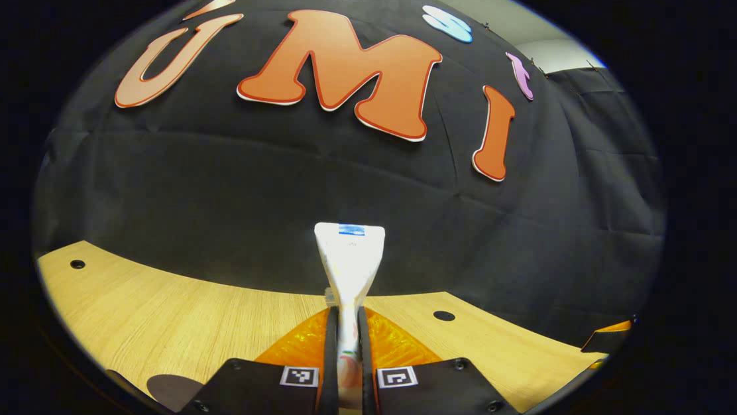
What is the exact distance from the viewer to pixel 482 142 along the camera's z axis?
21.00 inches

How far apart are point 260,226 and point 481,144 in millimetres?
623

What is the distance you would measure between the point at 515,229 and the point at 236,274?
0.946 metres

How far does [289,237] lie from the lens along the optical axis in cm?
41.9

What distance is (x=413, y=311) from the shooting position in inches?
20.73

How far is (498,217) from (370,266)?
2.360ft

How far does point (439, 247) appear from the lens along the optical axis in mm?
606

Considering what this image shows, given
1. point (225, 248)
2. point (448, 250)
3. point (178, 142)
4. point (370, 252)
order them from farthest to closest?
point (448, 250) > point (225, 248) > point (178, 142) > point (370, 252)

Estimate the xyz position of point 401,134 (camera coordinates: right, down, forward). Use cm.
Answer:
(7.4, -17.8, 42.7)

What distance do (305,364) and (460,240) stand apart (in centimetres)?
66.2

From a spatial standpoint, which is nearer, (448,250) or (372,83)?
(372,83)

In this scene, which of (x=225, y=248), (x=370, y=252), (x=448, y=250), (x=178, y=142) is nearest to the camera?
(x=370, y=252)

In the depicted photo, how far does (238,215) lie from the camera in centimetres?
36.0

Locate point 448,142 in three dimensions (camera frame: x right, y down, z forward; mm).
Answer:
(203, -185, 487)

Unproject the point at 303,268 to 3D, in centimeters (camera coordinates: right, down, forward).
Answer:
(-14.9, 16.2, 45.8)

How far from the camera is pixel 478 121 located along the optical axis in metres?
0.506

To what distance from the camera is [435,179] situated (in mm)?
508

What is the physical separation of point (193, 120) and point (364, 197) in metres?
0.402

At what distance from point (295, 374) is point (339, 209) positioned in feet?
1.298

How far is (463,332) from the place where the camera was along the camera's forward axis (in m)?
0.431

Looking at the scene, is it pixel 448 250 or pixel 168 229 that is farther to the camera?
pixel 448 250

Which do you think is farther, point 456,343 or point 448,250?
point 448,250

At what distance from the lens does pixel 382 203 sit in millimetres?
475
